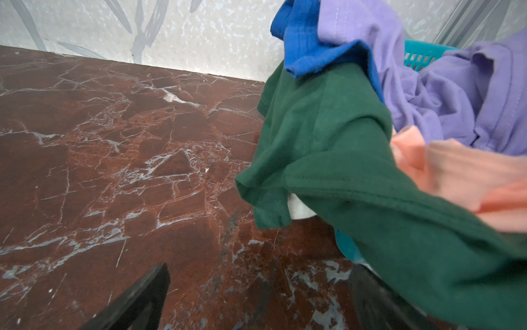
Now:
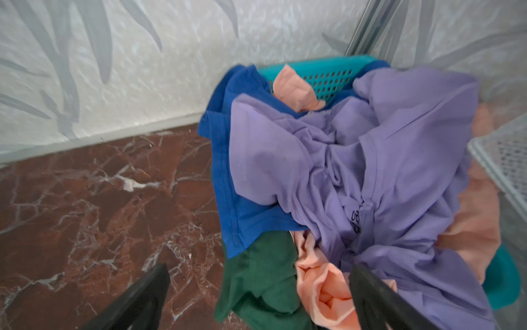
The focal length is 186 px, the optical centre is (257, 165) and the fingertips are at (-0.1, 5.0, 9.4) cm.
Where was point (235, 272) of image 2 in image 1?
[295, 102]
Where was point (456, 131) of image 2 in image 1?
out of view
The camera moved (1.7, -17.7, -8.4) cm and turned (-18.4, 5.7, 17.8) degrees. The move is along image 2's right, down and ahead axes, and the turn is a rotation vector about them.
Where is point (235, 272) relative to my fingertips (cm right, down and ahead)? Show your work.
Same point in image 1: (295, 102)
Lens distortion: small
Without the rotation = (295, 102) rotated by (18.4, -5.7, -17.8) degrees = (246, 18)
Disparity in y = 18 - 272 = -254 px
Pixels from centre = 18 - 165 = -147 px
Depth = (focal length * move down - pixels from centre * move ahead) / disparity = (186 * (-17.7) - (-147) * (-8.4)) / (-254) = (-3292.2 - 1234.8) / (-254) = -4527 / (-254) = 17.8 cm
Right of the camera ~ -2.1 cm
Down from the camera ~ 9.5 cm
From the fingertips = (right, down, depth) - fingertips = (-2.1, 9.5, 17.8) - (-0.1, 5.0, 9.4) = (-2.0, 4.5, 8.4) cm
If I closed now, would that point be between the fingertips? no
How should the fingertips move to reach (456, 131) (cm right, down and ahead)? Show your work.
Same point in image 1: out of view, so can't triangulate
Estimated depth ~ 19.7 cm
Right of the camera ~ 21.2 cm
Down from the camera ~ -3.4 cm
From the fingertips = (right, down, depth) - fingertips = (21.2, -3.4, 19.7) - (-0.1, 5.0, 9.4) = (21.3, -8.4, 10.3) cm
If I closed now, would that point be between the fingertips? no
